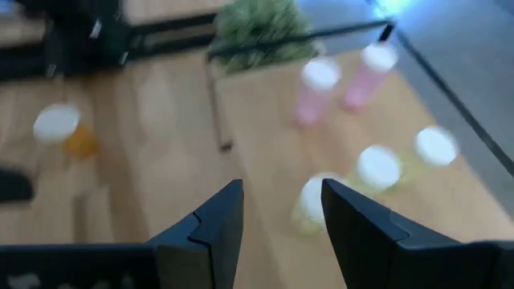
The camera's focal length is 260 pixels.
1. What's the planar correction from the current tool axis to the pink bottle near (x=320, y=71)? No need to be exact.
Go 32 mm to the right and 39 mm up.
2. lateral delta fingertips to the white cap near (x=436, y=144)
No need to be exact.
It's 104 mm to the right.
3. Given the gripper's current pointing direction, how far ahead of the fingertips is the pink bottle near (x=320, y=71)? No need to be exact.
103 mm along the approach axis.
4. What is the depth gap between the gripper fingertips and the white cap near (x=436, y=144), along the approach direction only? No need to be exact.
I'd say 63 mm.
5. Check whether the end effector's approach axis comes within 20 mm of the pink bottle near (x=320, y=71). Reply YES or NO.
NO
